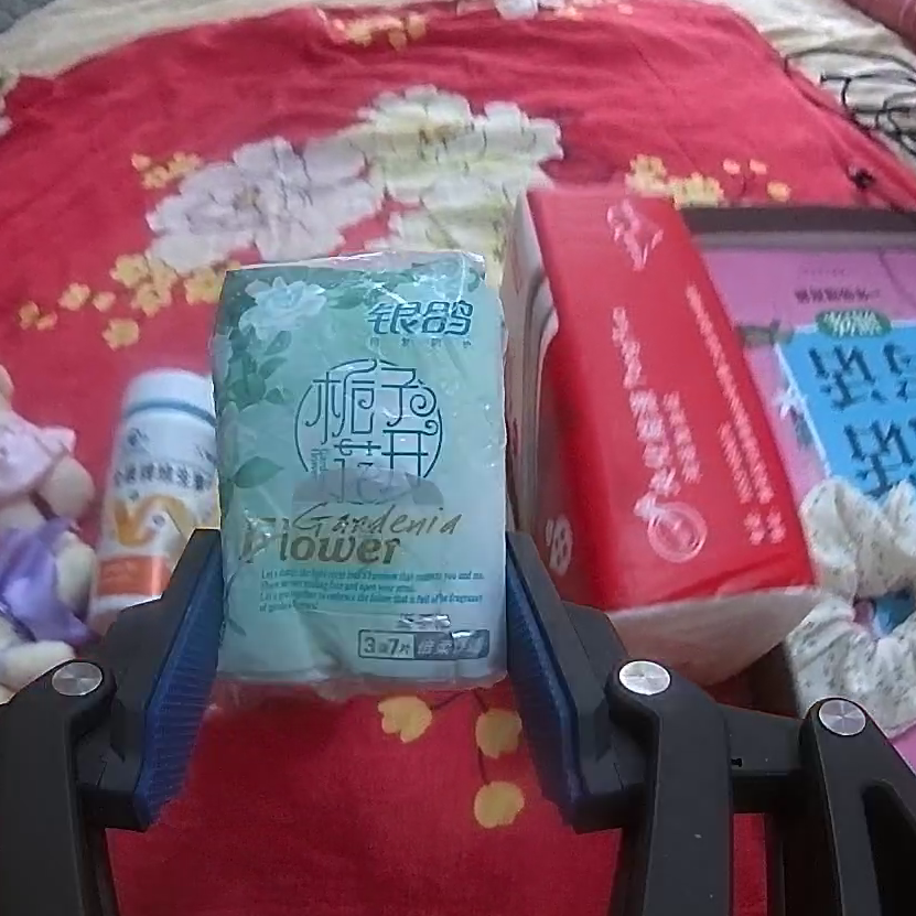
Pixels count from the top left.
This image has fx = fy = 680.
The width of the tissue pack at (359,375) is 4.8 cm.
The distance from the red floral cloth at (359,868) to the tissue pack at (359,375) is 16.4 cm.
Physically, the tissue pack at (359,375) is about 7.7 cm in length.
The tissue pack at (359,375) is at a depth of 11.5 cm.
